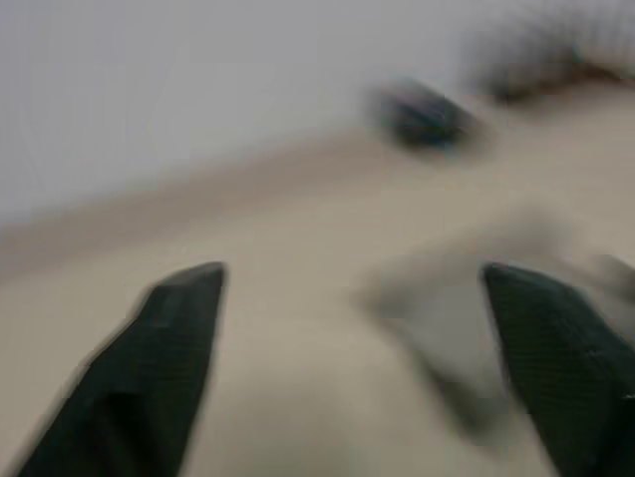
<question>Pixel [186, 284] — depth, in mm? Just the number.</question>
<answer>78</answer>
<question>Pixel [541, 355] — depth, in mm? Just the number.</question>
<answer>75</answer>
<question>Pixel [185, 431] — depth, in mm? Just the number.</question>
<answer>74</answer>
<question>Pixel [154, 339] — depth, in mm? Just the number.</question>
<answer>64</answer>
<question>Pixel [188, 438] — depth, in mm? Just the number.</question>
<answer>76</answer>
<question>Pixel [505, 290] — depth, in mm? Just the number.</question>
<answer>91</answer>
